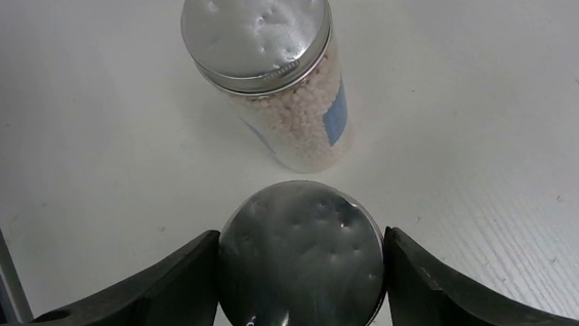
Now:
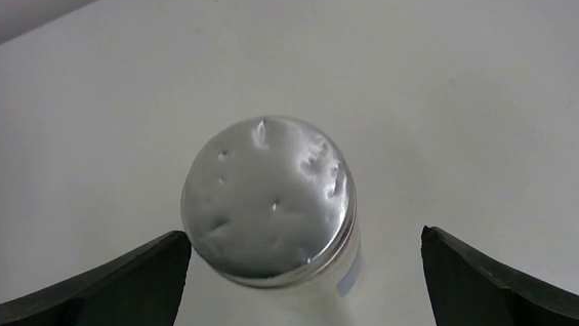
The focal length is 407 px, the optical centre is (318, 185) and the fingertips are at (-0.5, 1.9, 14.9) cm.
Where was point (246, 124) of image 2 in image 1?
out of view
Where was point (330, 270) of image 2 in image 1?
[313, 81]
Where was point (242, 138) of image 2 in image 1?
out of view
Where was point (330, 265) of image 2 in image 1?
[312, 73]
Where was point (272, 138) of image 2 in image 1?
out of view
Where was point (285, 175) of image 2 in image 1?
out of view
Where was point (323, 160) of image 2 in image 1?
out of view
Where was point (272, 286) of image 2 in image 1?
[261, 91]
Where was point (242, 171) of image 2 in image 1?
out of view
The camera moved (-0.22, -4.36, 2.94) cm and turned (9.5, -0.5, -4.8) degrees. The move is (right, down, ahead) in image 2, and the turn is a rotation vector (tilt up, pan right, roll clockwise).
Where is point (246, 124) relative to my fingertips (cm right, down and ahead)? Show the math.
In image 1: out of view, so can't triangulate
Estimated depth ≈ 13.9 cm
Right of the camera = (x - centre x) · depth / focal length = (246 - 318) · 13.9 / 407 = -2.5 cm
Down from the camera = (y - centre y) · depth / focal length = (124 - 185) · 13.9 / 407 = -2.1 cm
From the fingertips = (right, down, depth) - fingertips = (-2.5, -2.1, 13.9) - (-0.5, 1.9, 14.9) = (-2.0, -4.0, -1.0) cm
Between the fingers? no
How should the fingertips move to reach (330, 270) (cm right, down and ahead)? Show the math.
In image 1: (313, 81)
Lens distortion: small
With the camera's turn undone = (313, 81) rotated by (-9.5, 0.5, 4.8) degrees = (322, 151)
Disparity in y = 151 - 270 = -119 px
Pixels from centre = 151 - 185 = -34 px
Depth = (focal length · move down - pixels from centre · move ahead) / disparity = (407 · (-4.36) - (-34) · 2.94) / (-119) = (-1774.52 - (-99.96)) / (-119) = -1674.56 / (-119) = 14.1 cm
Right of the camera = (x - centre x) · depth / focal length = (330 - 318) · 14.1 / 407 = 0.4 cm
Down from the camera = (y - centre y) · depth / focal length = (270 - 185) · 14.1 / 407 = 2.9 cm
From the fingertips = (right, down, depth) - fingertips = (0.4, 2.9, 14.1) - (-0.5, 1.9, 14.9) = (0.9, 1.0, -0.8) cm
Between the fingers? yes
